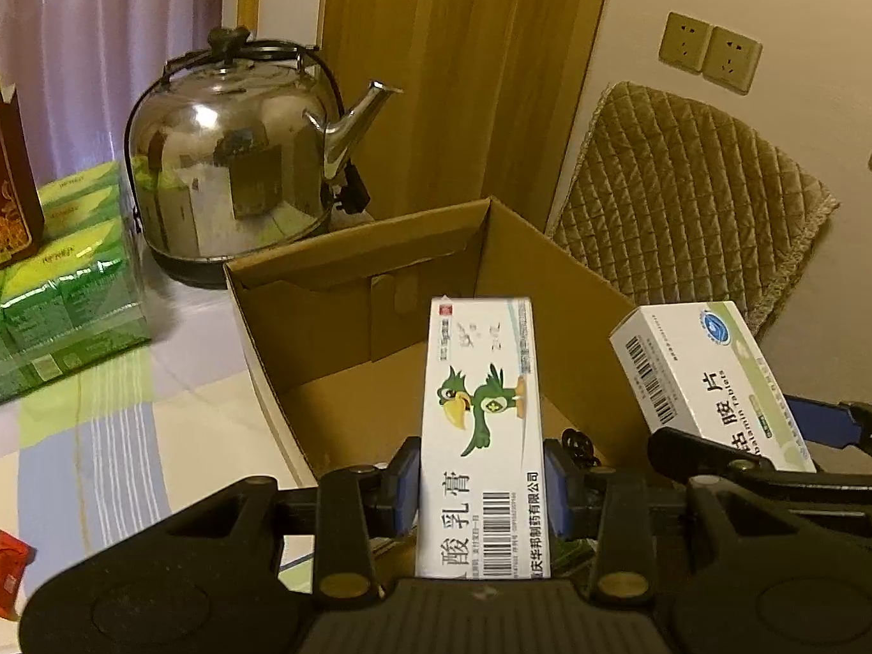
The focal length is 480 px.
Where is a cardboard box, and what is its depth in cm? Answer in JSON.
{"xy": [697, 372], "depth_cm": 17.4}
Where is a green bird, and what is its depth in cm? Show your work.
Position in the image: (491, 398)
Edges: (446, 416), (521, 385)
Apparent size = √((521 − 446)² + (416 − 385)²) = 81 px
Actual size ≈ 2.6 cm
Depth = focal length × actual size ÷ apparent size = 480 × 2.6 ÷ 81 = 15.4 cm
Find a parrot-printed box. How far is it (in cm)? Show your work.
Position in the image: (481, 486)
Edges: (421, 437), (541, 438)
Apparent size = √((541 − 421)² + (438 − 437)²) = 120 px
Actual size ≈ 3.7 cm
Depth = focal length × actual size ÷ apparent size = 480 × 3.7 ÷ 120 = 14.8 cm
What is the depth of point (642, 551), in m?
0.07
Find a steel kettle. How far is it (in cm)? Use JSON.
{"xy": [239, 144], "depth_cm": 37.1}
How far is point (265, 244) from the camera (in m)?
0.44
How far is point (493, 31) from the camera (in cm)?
60.3
